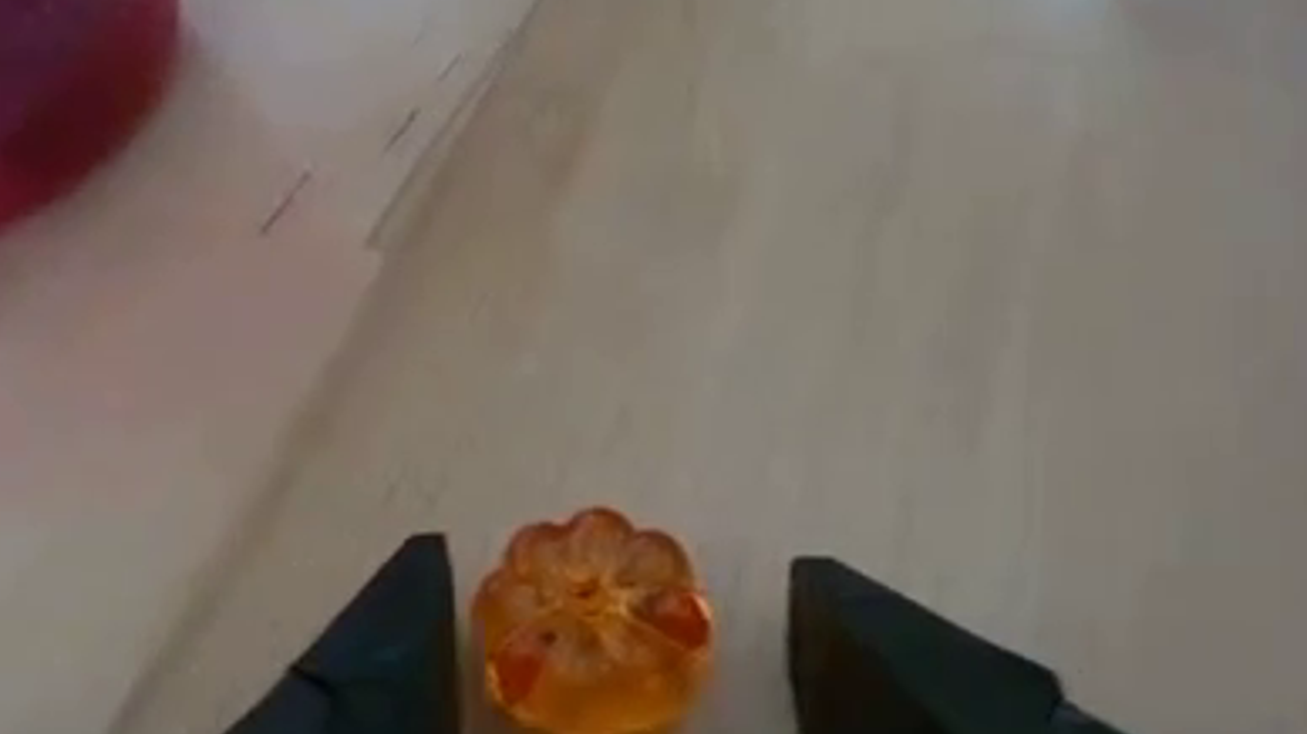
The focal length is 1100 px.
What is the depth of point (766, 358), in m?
0.14
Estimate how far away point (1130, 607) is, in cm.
11.4
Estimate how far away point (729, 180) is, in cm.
16.3
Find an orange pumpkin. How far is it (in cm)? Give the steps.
Pixel: (591, 627)
Edges: (482, 663), (710, 603)
Span in the image = √((710 − 482)² + (663 − 603)²) = 236 px
Real span ≈ 2.3 cm
Depth = focal length × real span / span in the image = 1100 × 2.3 / 236 = 10.7 cm
